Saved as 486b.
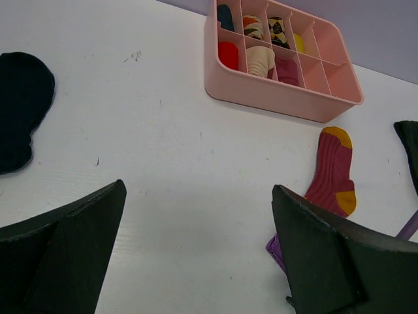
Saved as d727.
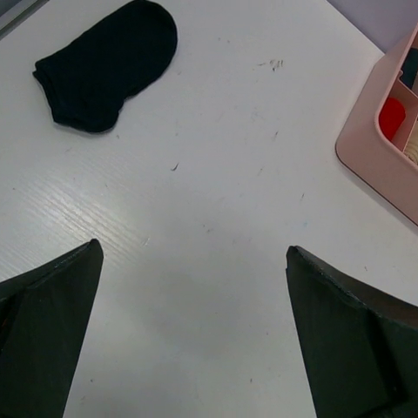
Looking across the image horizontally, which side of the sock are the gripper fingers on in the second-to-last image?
right

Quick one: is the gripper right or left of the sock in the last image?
right

